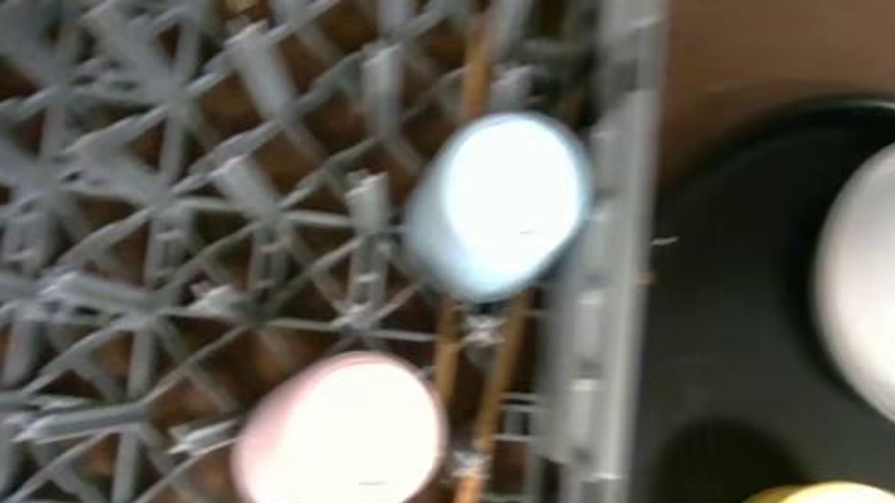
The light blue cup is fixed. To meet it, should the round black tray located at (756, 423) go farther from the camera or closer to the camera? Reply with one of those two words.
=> closer
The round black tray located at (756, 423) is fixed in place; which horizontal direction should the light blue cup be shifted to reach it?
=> right
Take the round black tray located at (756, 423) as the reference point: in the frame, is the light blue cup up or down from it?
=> up
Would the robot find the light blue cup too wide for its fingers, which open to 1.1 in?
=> yes
